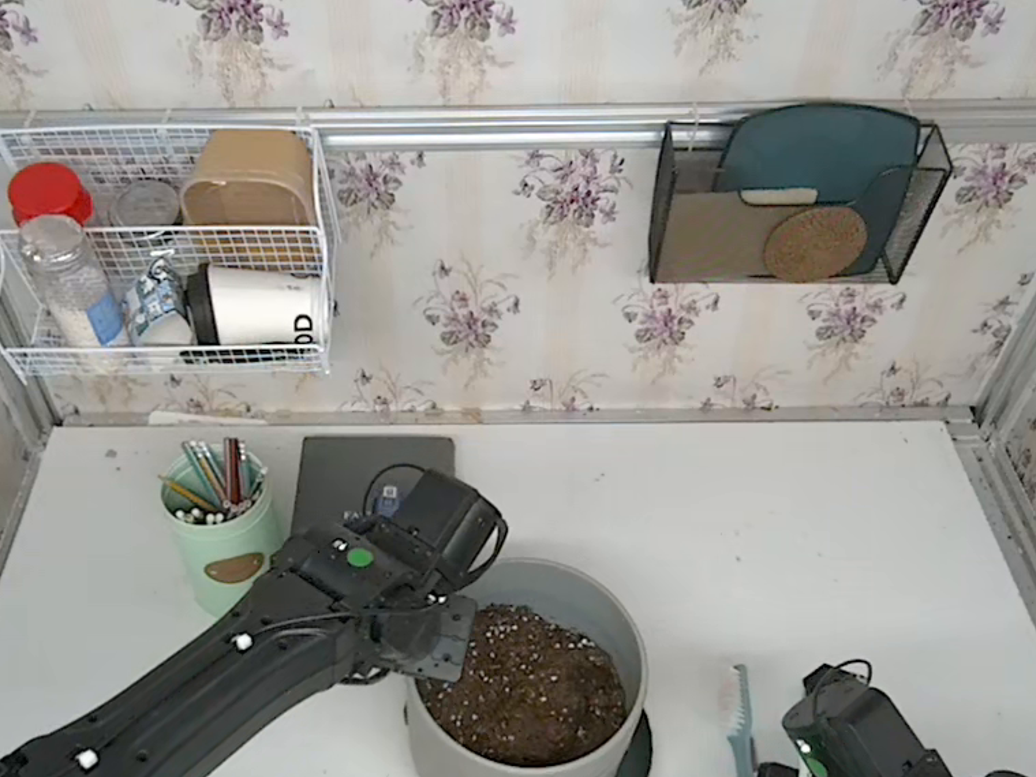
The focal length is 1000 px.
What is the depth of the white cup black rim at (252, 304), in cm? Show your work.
Opposite edges: (183, 304), (320, 304)
Physical size ≈ 12.5 cm
Size in pixels = 320 − 183 = 137 px
Distance = focal length × physical size / size in pixels = 1000 × 12.5 / 137 = 91.2 cm
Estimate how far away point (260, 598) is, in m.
0.56
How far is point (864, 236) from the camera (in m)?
0.98
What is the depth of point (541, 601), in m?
0.88
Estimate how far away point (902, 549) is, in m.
1.11
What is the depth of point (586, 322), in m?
1.18
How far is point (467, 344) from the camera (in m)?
1.20
